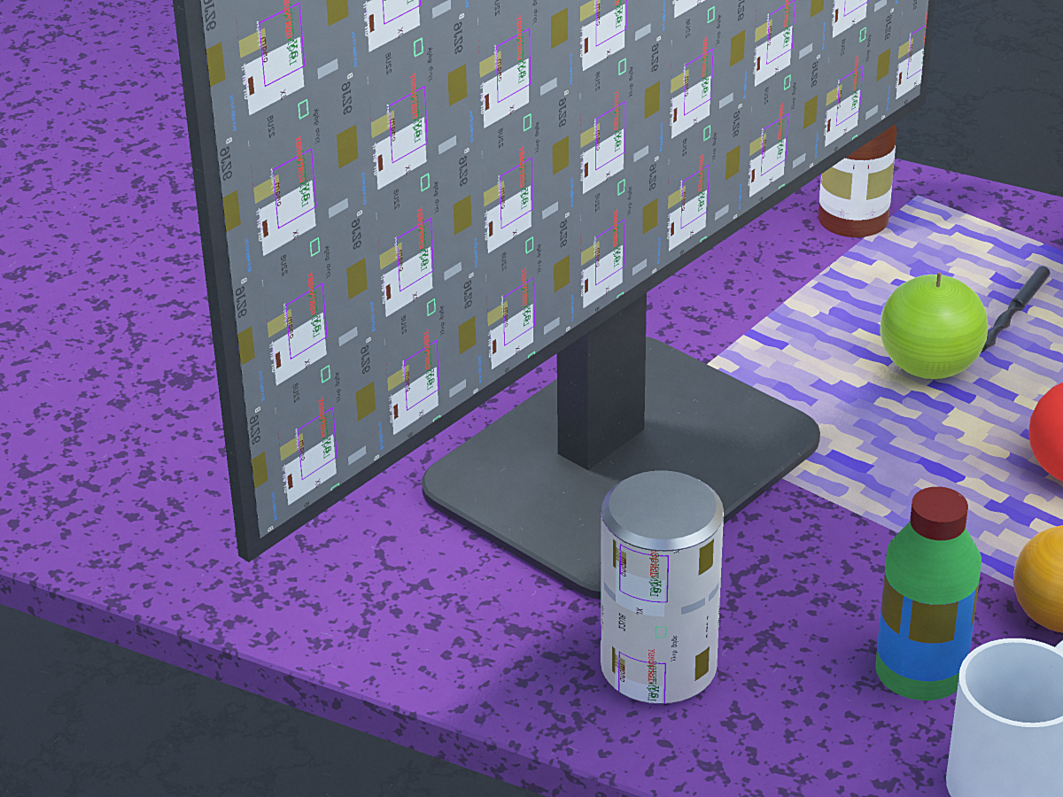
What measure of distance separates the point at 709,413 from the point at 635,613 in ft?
0.872

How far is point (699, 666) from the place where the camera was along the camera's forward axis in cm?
132.9

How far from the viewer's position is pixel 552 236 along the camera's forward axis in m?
1.342

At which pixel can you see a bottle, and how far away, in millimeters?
(928, 598), 1296 millimeters

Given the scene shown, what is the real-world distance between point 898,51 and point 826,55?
0.089 m

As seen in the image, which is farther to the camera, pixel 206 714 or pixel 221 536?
pixel 206 714

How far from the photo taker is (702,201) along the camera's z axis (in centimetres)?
144.7

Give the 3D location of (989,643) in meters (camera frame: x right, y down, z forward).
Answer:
(0.243, 0.130, 1.268)

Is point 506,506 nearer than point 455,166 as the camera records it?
No

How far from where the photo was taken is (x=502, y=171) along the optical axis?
1281mm

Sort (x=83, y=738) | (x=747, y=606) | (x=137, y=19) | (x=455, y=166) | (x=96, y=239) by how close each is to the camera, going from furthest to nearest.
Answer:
(x=83, y=738) → (x=137, y=19) → (x=96, y=239) → (x=747, y=606) → (x=455, y=166)

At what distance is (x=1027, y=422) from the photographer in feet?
5.054

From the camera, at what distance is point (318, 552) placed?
1451 mm

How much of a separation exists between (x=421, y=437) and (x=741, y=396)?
11.86 inches

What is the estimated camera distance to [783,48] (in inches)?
56.98

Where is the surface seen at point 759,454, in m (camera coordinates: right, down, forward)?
(0.143, 0.035, 1.503)

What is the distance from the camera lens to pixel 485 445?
151.4cm

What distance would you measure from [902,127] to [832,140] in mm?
1758
